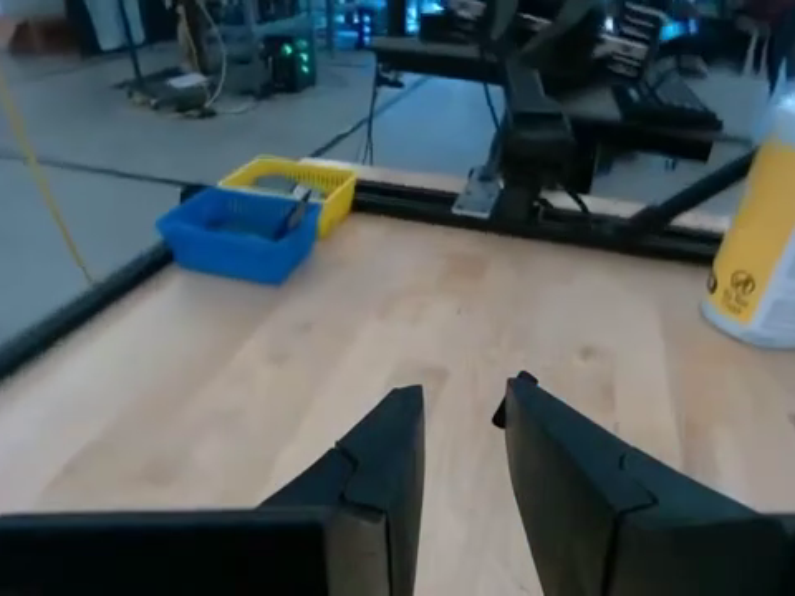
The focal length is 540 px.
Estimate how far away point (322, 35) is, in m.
5.28
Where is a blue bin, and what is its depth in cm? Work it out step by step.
Position in the image: (229, 240)
Edge pixels: (160, 220), (311, 247)
Apparent size = √((311 − 160)² + (247 − 220)²) = 153 px
True size ≈ 16.4 cm
Depth = focal length × true size ÷ apparent size = 540 × 16.4 ÷ 153 = 57.9 cm
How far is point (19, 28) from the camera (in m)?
5.08
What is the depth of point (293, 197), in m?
0.66
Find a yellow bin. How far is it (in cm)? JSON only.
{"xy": [328, 179], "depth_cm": 72.8}
